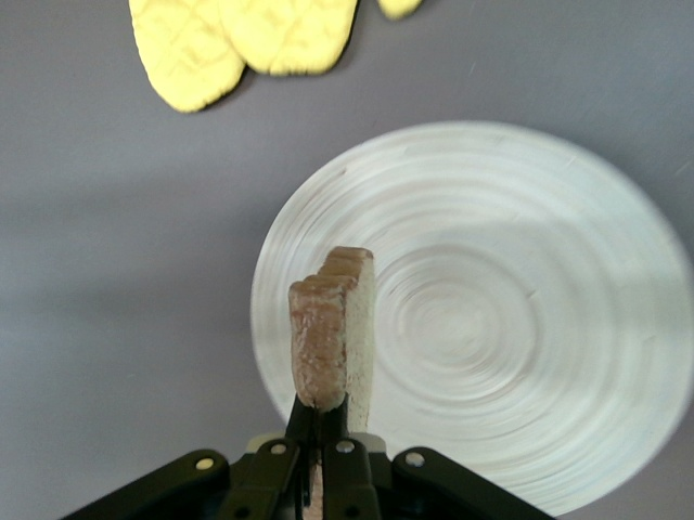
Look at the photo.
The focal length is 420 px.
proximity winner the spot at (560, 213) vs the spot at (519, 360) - The spot at (560, 213).
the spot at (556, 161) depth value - 252 mm.
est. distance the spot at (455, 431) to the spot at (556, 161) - 216 mm.
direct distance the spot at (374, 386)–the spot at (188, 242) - 213 mm.
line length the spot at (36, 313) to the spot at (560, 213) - 535 mm.
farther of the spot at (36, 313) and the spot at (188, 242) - The spot at (36, 313).
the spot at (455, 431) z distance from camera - 333 mm.
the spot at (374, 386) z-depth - 345 mm.
